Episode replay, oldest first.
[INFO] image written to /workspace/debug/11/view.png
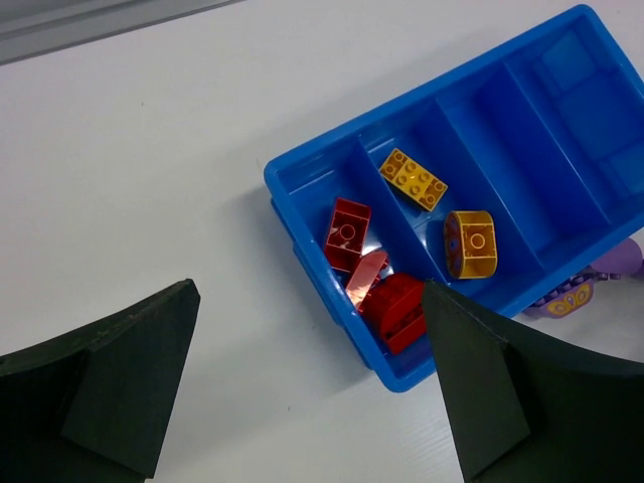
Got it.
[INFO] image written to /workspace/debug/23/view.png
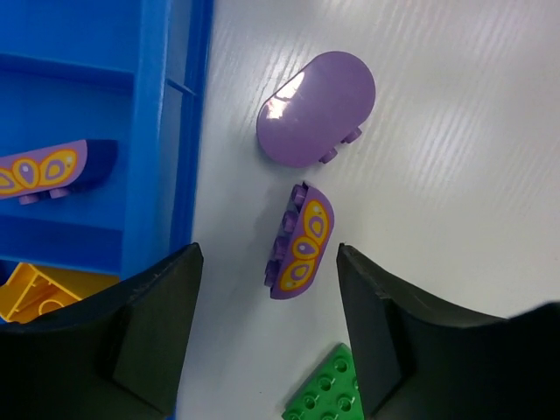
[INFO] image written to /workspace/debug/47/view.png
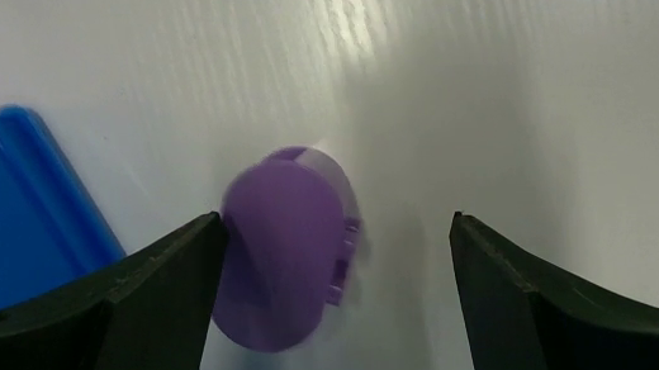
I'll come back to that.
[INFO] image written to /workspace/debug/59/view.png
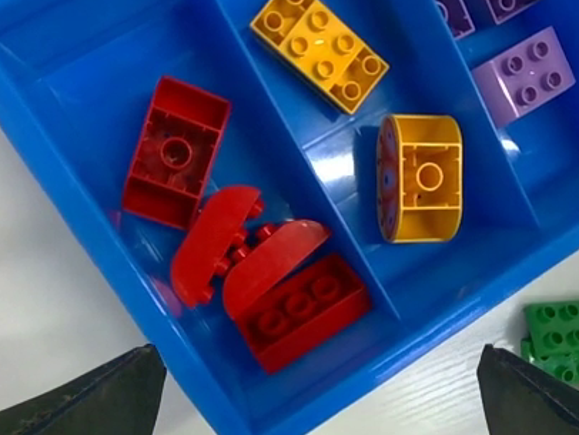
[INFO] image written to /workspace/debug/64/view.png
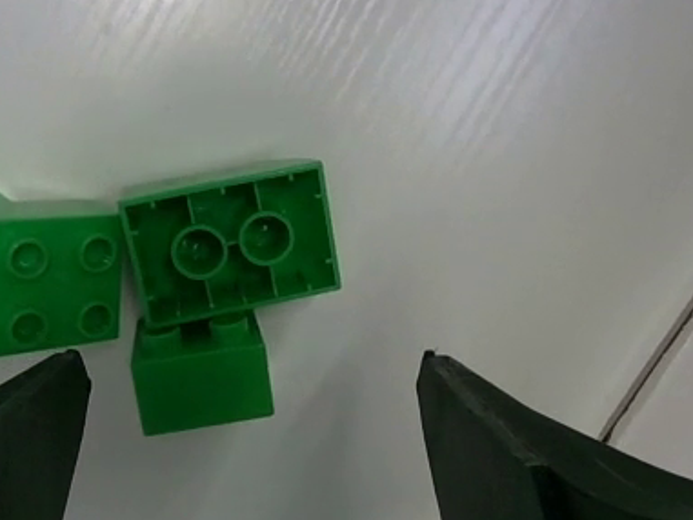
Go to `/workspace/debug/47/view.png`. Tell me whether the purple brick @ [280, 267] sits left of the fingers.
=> Yes.
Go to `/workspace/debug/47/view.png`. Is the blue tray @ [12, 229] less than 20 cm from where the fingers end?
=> Yes.
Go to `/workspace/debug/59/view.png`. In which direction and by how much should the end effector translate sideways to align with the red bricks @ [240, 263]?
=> 4.0 cm to the left.
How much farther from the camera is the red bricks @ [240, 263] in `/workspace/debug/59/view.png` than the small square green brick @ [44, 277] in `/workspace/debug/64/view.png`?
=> 10.2 cm.
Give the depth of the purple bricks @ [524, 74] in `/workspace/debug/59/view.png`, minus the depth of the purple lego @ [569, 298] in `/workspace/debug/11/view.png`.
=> -9.2 cm.
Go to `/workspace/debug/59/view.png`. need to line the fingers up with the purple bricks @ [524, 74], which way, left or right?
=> Right.
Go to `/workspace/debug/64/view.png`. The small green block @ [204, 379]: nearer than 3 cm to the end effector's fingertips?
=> Yes.
